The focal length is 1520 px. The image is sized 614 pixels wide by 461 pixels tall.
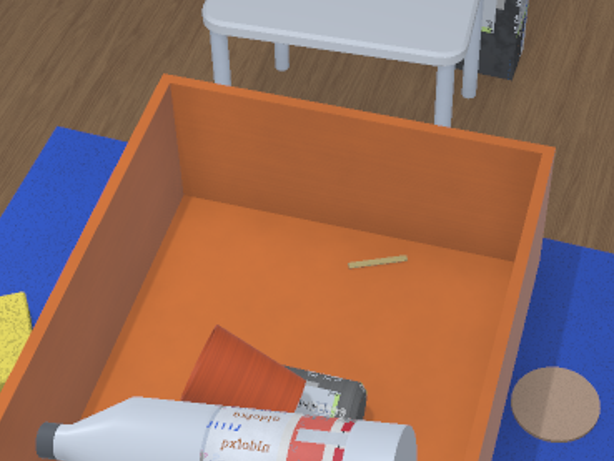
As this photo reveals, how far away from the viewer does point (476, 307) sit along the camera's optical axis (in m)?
1.544

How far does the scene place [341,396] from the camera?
55.20 inches

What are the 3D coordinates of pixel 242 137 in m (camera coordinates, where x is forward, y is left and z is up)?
(1.557, 0.066, 0.095)

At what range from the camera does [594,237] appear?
275.0cm

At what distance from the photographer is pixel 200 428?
1210 millimetres

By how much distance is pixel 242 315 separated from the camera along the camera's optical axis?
154.4 centimetres

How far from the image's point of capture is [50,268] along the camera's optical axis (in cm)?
159.3

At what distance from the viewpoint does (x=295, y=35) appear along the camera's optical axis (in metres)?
2.445

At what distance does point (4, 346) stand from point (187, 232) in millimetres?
240

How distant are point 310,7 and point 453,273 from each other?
3.307 ft

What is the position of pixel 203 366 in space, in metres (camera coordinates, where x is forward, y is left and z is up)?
(1.335, 0.090, -0.119)

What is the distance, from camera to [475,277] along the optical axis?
1.569 m

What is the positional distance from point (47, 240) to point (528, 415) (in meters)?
0.539

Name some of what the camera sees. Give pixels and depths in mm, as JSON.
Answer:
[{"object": "coaster", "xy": [554, 405], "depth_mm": 1462}, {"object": "cup", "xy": [242, 376], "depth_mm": 1343}]
